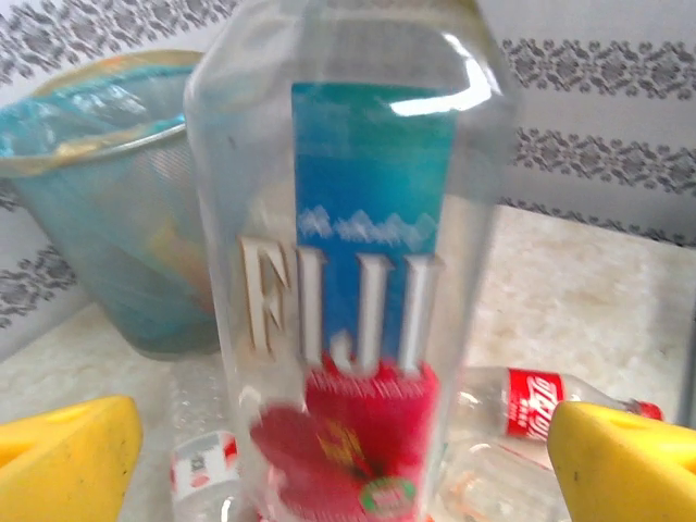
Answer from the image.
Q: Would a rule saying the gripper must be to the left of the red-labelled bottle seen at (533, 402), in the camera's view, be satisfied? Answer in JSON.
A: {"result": "yes"}
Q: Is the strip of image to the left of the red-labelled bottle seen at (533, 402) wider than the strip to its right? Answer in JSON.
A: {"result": "yes"}
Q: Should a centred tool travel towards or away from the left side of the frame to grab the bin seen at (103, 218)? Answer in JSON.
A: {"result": "towards"}
